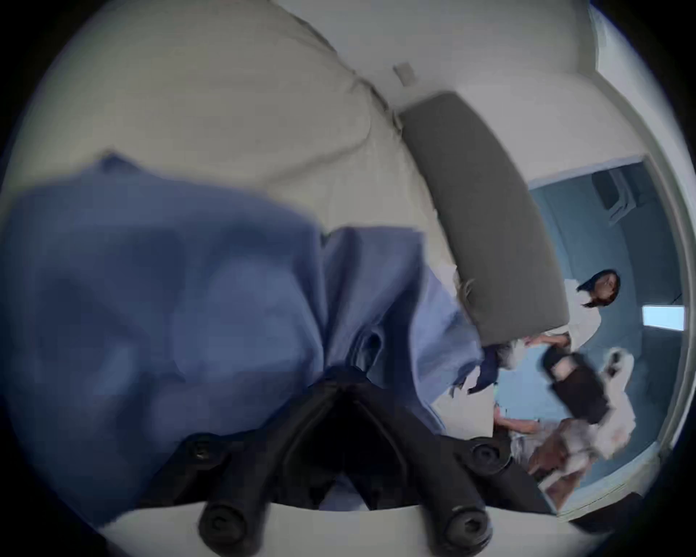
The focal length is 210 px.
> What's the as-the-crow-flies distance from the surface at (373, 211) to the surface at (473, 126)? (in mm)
around 1108 mm
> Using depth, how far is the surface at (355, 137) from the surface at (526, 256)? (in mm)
around 784 mm
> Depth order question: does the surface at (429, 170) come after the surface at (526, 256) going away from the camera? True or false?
true
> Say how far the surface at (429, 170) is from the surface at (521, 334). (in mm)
around 886 mm
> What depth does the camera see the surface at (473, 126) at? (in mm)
around 781 mm
